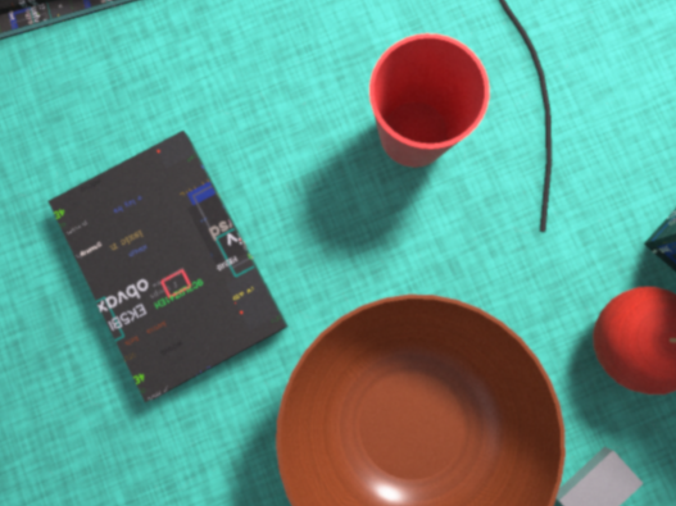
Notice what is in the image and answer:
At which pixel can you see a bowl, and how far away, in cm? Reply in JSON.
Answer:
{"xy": [420, 427], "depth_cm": 55.4}

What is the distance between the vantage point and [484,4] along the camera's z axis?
1.958 feet

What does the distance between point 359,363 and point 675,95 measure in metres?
0.336

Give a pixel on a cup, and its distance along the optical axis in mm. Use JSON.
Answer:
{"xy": [427, 96], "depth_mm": 571}

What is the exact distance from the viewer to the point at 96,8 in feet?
1.958

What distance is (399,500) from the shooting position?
0.543 meters

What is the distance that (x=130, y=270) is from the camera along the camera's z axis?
553 millimetres

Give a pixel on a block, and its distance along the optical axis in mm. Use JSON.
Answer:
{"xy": [598, 489], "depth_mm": 533}

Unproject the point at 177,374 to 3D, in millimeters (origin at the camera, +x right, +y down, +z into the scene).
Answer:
(-121, 92, 543)

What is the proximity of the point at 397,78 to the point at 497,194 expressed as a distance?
0.415 ft

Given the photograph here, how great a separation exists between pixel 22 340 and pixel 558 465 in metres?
0.414

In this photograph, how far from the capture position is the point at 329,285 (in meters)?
0.571

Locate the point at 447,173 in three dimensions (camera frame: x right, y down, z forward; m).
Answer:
(0.088, -0.064, 0.581)

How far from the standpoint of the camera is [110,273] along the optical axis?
1.812 ft

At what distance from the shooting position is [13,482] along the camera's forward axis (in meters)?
0.556

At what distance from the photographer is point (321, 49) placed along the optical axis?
59.4 centimetres

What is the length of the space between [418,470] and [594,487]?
0.419ft
